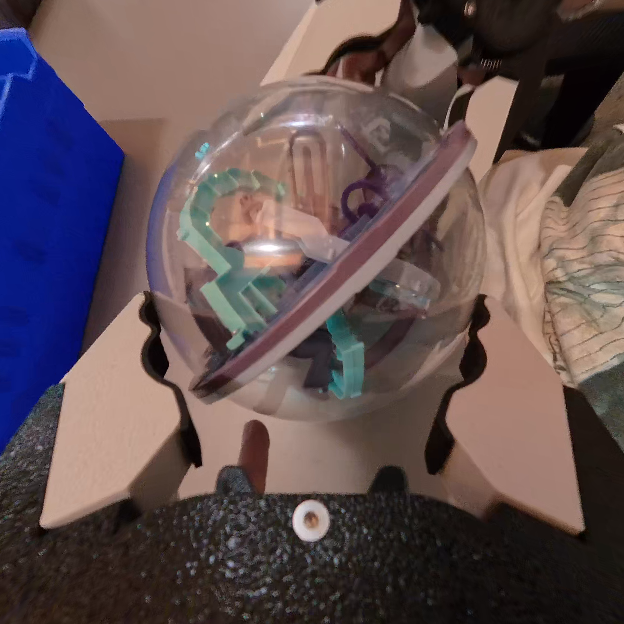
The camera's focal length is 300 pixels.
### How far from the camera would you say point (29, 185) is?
213 millimetres.

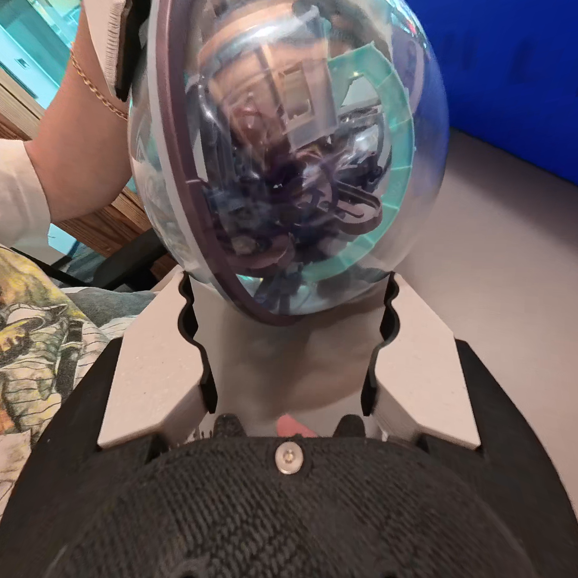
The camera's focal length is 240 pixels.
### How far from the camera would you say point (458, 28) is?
177 millimetres.

